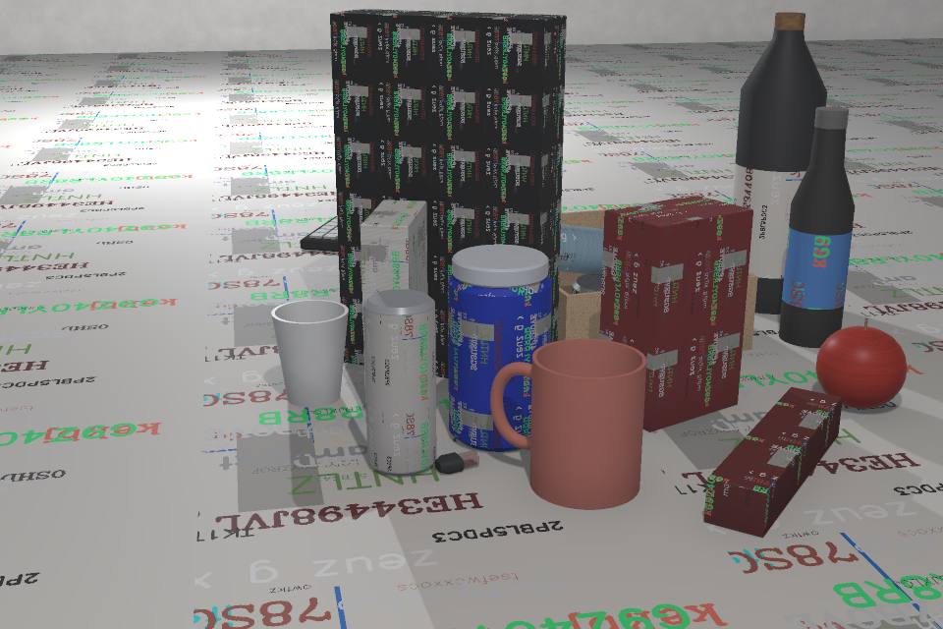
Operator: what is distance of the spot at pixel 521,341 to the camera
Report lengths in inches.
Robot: 34.5
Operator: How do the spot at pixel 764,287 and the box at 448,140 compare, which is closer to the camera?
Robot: box at 448,140
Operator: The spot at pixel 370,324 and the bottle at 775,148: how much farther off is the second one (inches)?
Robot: 13.6
